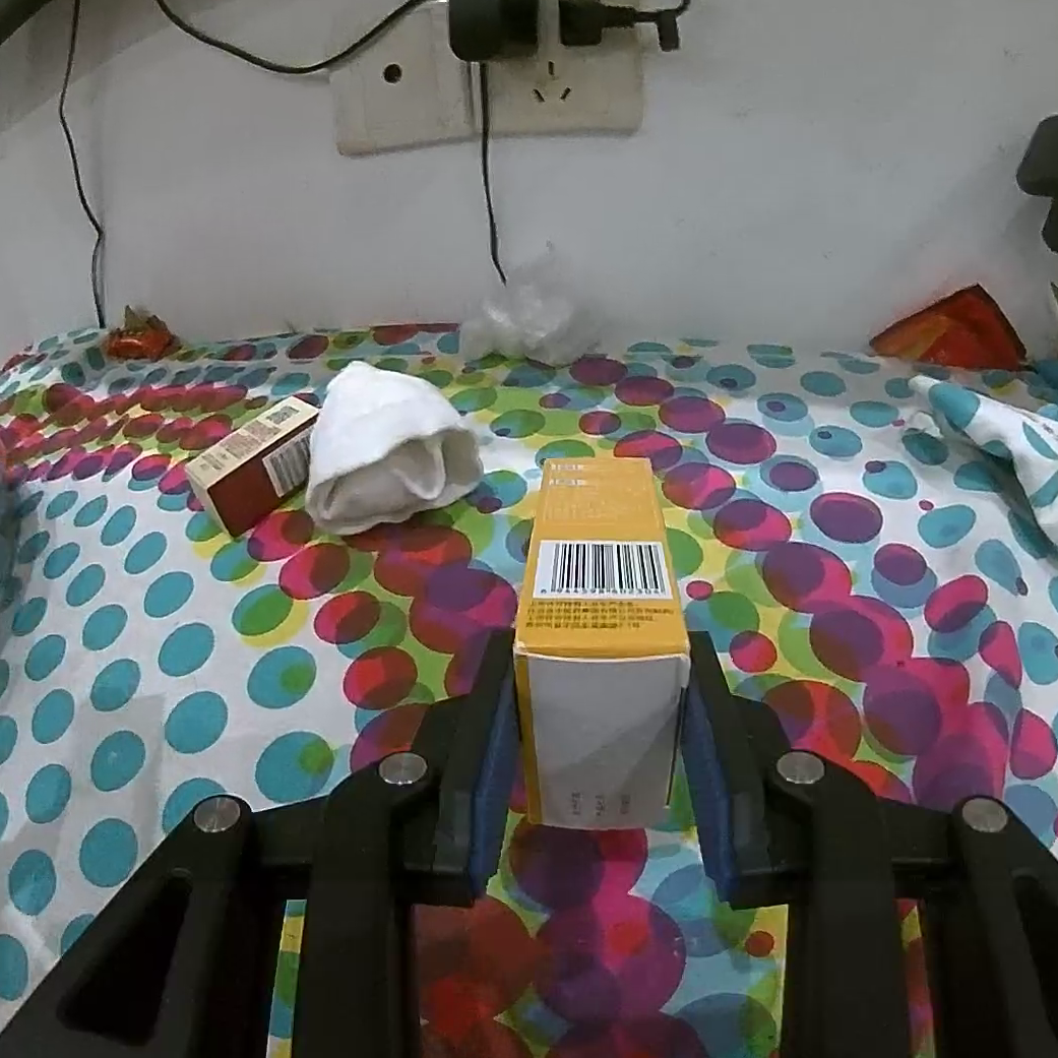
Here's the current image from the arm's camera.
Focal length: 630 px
the wall socket at pixel x=405, y=96 depth estimate: 0.272 metres.
the yellow box at pixel x=602, y=645 span across: 0.028 metres.
